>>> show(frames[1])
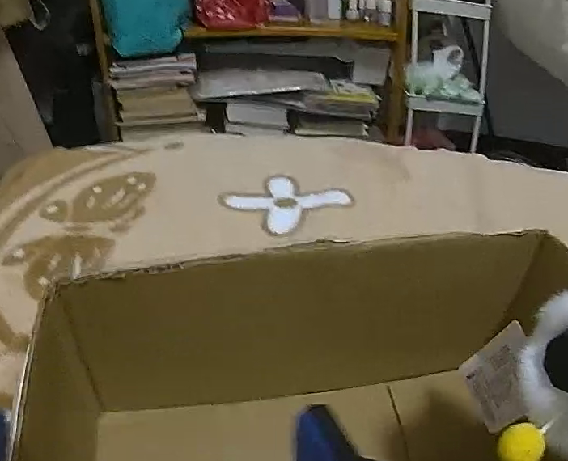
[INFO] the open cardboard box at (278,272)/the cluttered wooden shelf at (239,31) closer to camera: The open cardboard box.
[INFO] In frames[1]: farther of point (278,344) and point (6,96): Point (6,96).
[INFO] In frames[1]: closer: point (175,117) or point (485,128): Point (175,117).
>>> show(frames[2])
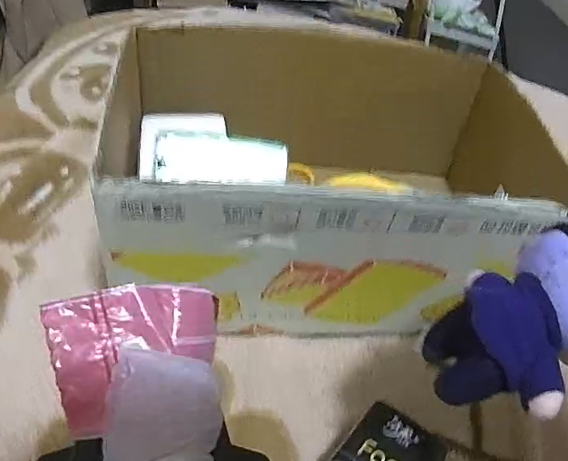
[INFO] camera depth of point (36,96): 44 cm.
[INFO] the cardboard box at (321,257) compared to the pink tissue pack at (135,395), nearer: The pink tissue pack.
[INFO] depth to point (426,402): 26 cm.
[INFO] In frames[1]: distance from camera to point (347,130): 124 cm.
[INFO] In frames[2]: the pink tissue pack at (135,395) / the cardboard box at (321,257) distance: 15 cm.
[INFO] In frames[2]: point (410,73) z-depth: 32 cm.
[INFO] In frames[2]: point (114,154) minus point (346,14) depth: -98 cm.
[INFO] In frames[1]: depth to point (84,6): 102 cm.
